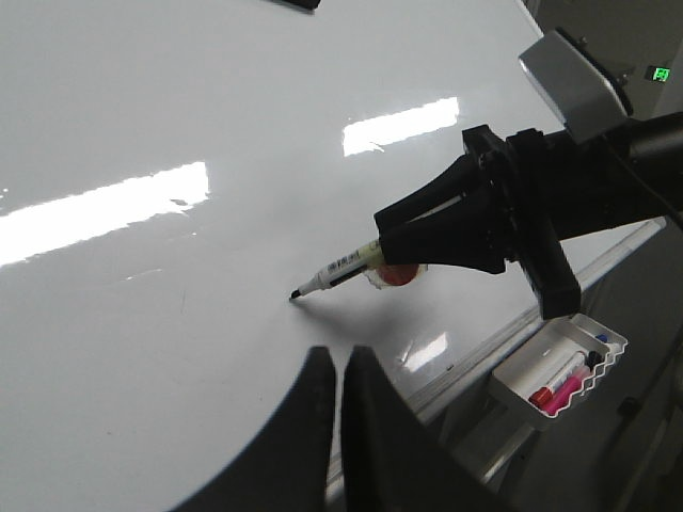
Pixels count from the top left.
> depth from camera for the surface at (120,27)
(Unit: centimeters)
About 36.2cm.
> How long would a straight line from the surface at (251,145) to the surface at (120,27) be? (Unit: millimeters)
About 116mm.
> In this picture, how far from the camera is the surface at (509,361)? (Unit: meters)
About 0.669m.
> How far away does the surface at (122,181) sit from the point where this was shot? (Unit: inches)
About 12.4in.
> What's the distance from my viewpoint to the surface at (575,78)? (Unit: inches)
About 9.7in.
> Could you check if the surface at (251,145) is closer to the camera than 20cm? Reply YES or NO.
NO.
